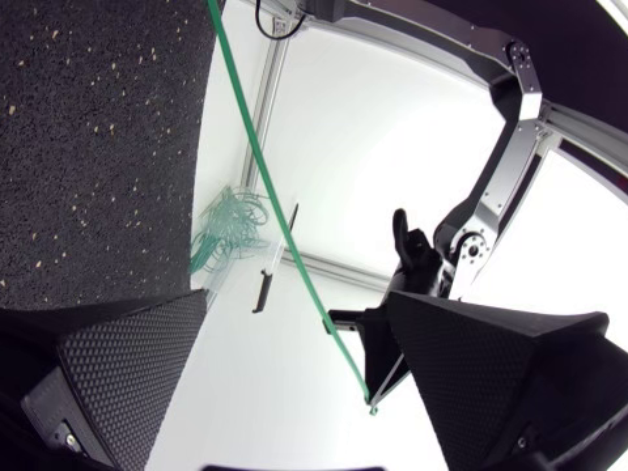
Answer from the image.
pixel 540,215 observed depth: 691 mm
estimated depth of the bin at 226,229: 554 mm
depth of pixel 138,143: 263 mm
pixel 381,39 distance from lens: 607 mm
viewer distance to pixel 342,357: 756 mm
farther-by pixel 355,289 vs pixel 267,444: 485 mm
